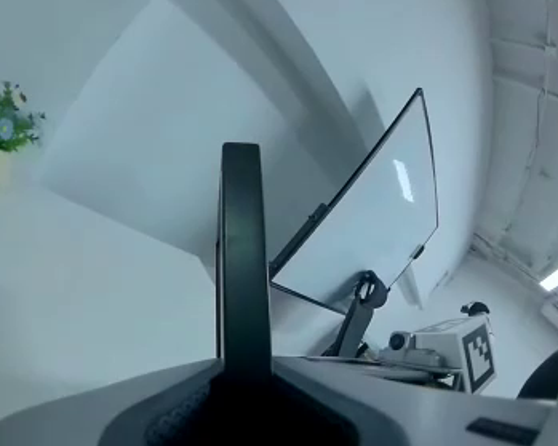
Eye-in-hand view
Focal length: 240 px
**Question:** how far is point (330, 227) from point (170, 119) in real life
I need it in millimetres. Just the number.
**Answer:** 634

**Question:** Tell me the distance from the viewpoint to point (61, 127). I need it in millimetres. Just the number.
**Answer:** 459

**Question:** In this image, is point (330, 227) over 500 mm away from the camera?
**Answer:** yes

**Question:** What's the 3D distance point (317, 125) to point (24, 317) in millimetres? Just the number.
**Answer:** 1065

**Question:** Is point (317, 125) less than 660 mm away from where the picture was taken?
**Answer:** no

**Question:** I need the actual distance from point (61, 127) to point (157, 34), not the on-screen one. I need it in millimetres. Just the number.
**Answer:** 363

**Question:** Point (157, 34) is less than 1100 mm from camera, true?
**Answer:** yes

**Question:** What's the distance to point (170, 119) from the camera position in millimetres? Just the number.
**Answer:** 654

